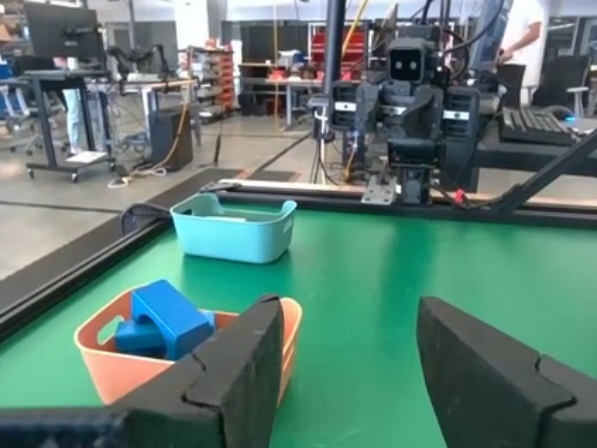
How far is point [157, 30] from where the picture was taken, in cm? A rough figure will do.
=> Around 460 centimeters.
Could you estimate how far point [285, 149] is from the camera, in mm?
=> Somewhere near 3975 millimeters.
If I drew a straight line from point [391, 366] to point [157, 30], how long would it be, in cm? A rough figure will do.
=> 494 centimeters
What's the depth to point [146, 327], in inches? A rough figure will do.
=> Maybe 14 inches.
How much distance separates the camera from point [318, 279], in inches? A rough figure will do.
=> Somewhere near 18 inches.
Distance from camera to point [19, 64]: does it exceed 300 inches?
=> no
